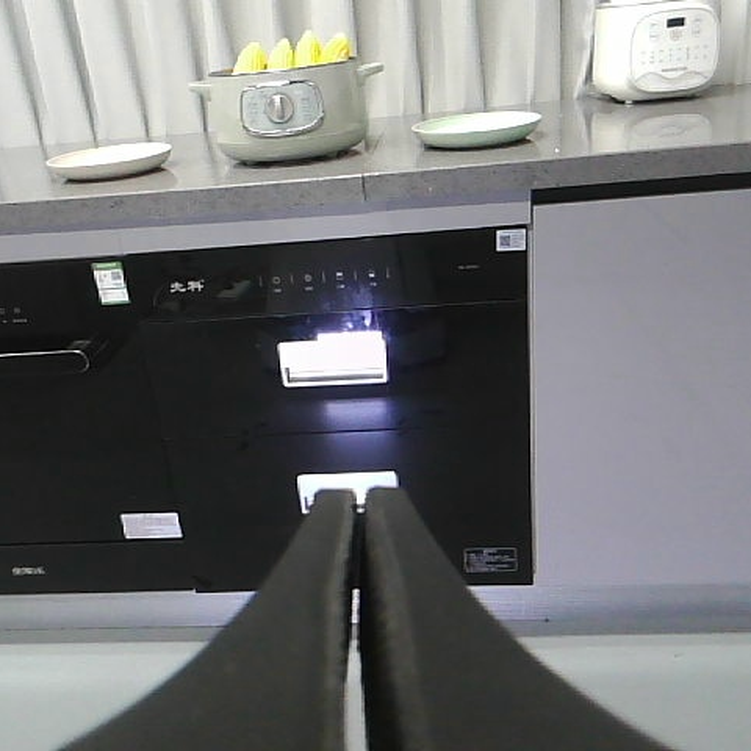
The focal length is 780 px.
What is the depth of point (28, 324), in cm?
121.9
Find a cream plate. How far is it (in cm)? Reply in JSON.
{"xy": [515, 124], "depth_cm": 110.7}
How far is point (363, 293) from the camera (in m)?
1.143
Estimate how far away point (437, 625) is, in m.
0.081
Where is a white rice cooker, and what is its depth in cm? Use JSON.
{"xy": [654, 46], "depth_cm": 132.3}
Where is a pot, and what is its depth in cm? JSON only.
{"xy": [296, 113], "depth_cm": 110.5}
